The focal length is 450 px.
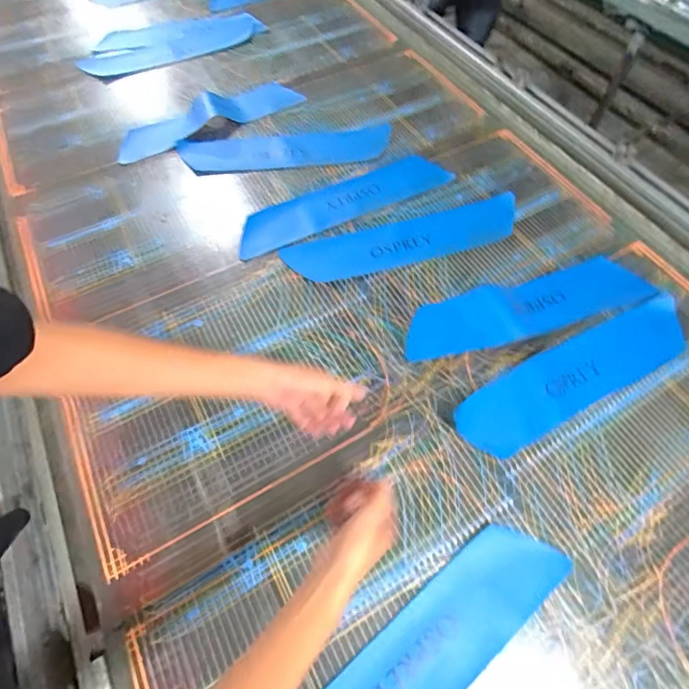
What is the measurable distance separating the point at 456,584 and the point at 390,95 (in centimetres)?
106.1

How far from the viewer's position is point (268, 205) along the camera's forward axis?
0.90 metres

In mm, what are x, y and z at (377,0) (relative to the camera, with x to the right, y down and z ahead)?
(100, -1063, 1295)

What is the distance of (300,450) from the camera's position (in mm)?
691

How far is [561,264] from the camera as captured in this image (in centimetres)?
88.5

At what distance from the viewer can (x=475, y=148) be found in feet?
3.38

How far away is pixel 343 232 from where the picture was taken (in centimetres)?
88.0

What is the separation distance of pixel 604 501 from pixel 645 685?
0.668ft

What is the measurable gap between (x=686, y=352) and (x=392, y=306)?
1.677ft

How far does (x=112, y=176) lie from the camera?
910mm

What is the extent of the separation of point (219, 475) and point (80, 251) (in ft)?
1.68

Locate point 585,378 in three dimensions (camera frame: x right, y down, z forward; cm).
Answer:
(39.6, 5.1, 76.2)

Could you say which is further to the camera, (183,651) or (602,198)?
(602,198)

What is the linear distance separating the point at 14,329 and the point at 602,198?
1097 millimetres

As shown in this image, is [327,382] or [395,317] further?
[395,317]

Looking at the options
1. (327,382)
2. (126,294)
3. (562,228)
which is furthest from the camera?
(562,228)

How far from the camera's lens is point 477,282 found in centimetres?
84.7

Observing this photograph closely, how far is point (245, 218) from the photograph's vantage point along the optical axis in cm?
88.2

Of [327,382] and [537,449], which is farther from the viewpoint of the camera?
[537,449]

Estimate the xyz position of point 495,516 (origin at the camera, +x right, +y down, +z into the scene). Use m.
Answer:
(0.209, 0.236, 0.662)

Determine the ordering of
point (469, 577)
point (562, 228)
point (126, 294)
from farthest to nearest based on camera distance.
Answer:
point (562, 228), point (126, 294), point (469, 577)

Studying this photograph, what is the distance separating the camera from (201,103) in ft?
3.23

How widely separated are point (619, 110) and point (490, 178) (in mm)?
1931
